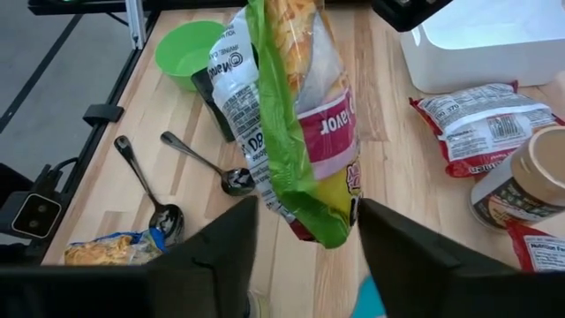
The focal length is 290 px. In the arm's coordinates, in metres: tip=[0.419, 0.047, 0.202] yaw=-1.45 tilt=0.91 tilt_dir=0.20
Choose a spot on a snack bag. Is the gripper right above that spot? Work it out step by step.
Snack bag: at (283, 97)
Where the gripper would land: (311, 209)
Error right in the image ≈ -0.006 m
Error up in the image ≈ 0.022 m
Image right, in the arm's axes = (cos(yaw), sin(yaw)) = (cos(-1.45), sin(-1.45)) = (0.121, -0.993)
Image up, in the arm's axes = (-sin(yaw), cos(yaw)) = (0.993, 0.121)
Move = error right · image right + error up · image up = -0.006 · (0.121, -0.993) + 0.022 · (0.993, 0.121) = (0.021, 0.009) m
Goal = tip + move = (0.419, 0.047) + (0.021, 0.009) = (0.440, 0.056) m
Length of the move = √(0.021² + 0.009²) = 0.023 m
Lined up (within 0.02 m)? 0.023 ≥ 0.02, so no
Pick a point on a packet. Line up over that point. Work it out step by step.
Packet: at (483, 118)
Where the gripper would land: (311, 209)
Error right in the image ≈ 0.192 m
Error up in the image ≈ 0.160 m
Image right, in the arm's axes = (cos(yaw), sin(yaw)) = (cos(-1.45), sin(-1.45)) = (0.121, -0.993)
Image up, in the arm's axes = (-sin(yaw), cos(yaw)) = (0.993, 0.121)
Move = error right · image right + error up · image up = 0.192 · (0.121, -0.993) + 0.160 · (0.993, 0.121) = (0.182, -0.171) m
Goal = tip + move = (0.419, 0.047) + (0.182, -0.171) = (0.601, -0.124) m
Length of the move = √(0.182² + (-0.171)²) = 0.250 m
Lined up to begin with (within 0.02 m)? 0.250 ≥ 0.02, so no
